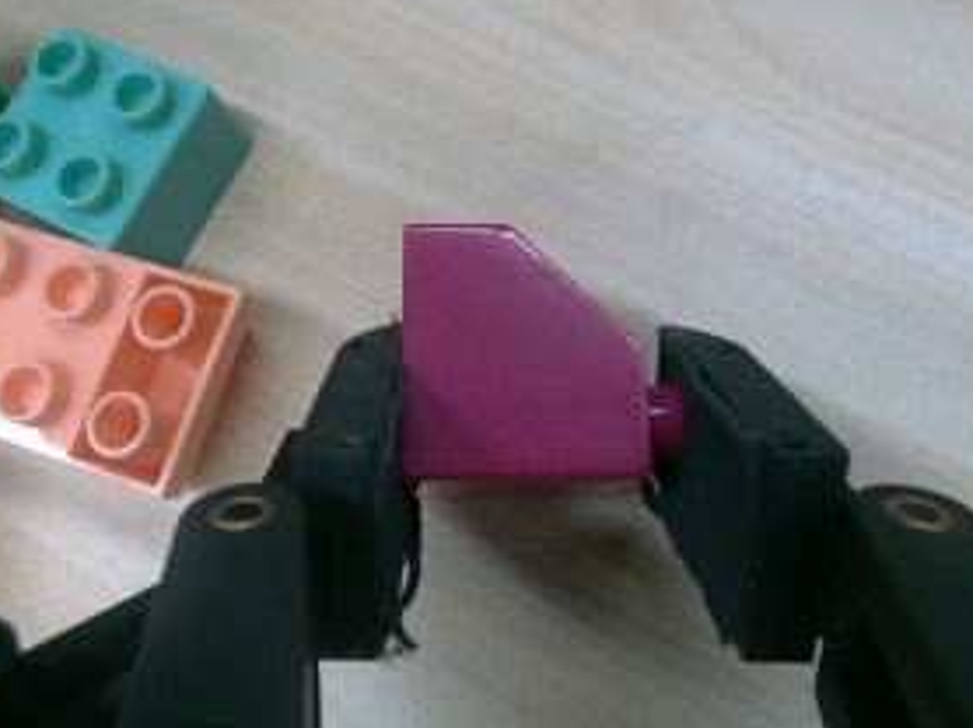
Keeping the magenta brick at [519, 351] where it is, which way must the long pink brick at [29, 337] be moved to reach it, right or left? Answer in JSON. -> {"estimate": "right"}
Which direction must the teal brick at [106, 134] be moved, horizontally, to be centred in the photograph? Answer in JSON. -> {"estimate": "right"}
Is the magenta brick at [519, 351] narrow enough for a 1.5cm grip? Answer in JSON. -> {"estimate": false}
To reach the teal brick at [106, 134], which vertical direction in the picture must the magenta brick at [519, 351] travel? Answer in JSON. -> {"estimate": "up"}
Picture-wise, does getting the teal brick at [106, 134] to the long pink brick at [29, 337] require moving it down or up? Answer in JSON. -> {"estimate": "down"}
